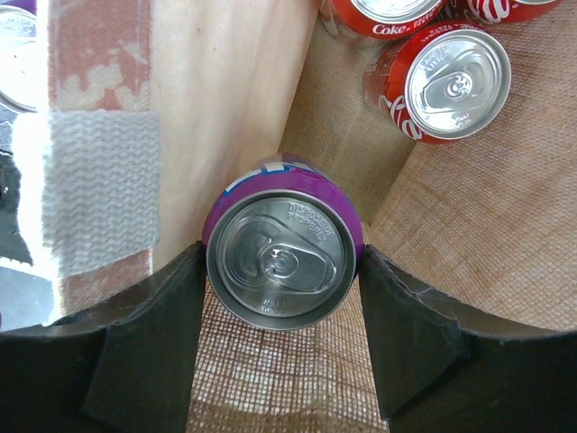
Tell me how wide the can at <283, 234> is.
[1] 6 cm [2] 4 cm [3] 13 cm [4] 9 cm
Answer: [1]
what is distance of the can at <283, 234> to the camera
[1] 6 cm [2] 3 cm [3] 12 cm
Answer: [3]
